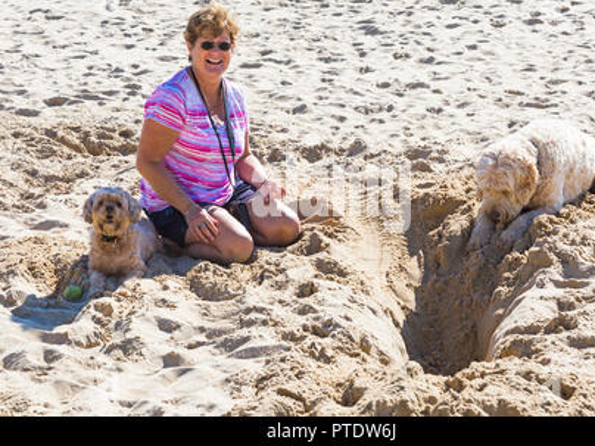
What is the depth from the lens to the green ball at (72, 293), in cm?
493.0
